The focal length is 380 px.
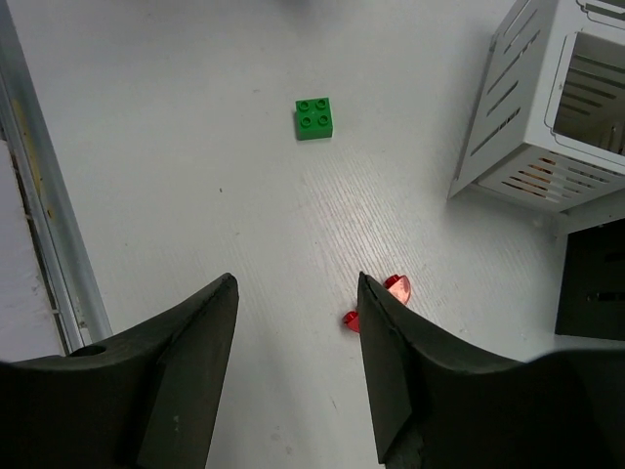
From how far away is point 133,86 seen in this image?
380 mm

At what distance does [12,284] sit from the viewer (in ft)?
1.12

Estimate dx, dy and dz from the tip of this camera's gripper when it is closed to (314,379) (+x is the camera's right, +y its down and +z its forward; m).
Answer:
(0.008, 0.104, 0.180)

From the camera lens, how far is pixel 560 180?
0.27 meters

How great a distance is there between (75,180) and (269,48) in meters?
0.23

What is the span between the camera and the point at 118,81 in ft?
1.25

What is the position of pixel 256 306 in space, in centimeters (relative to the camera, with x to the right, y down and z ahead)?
(-5.0, 5.9, 34.1)

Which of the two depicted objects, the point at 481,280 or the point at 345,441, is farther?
the point at 481,280

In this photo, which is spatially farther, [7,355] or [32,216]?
[32,216]

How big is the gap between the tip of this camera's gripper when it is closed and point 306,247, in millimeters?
201

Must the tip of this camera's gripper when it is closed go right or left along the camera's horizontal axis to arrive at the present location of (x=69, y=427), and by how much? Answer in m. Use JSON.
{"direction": "left", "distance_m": 0.028}

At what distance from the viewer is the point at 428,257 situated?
34.9 centimetres

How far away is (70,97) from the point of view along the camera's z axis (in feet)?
1.24

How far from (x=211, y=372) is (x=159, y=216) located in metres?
0.28

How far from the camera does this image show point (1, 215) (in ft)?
1.15

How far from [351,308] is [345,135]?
0.17 metres

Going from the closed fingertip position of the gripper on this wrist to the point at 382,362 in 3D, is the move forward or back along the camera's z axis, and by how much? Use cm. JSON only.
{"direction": "back", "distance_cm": 5.2}

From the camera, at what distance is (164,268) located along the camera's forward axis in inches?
13.67

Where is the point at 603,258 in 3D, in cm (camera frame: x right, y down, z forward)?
(23.0, 1.5, 30.0)

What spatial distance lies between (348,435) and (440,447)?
11.45 inches

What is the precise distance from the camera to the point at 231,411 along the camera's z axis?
0.33m

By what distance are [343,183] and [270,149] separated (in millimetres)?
78

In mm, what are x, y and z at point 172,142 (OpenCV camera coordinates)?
(-136, -95, 369)

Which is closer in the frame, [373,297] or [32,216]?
[373,297]

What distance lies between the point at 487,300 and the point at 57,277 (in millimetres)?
391

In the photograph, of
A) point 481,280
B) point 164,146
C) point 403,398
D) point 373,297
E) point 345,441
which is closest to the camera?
point 403,398

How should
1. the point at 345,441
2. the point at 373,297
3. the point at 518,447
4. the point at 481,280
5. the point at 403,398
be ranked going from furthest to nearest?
the point at 481,280 → the point at 345,441 → the point at 373,297 → the point at 403,398 → the point at 518,447
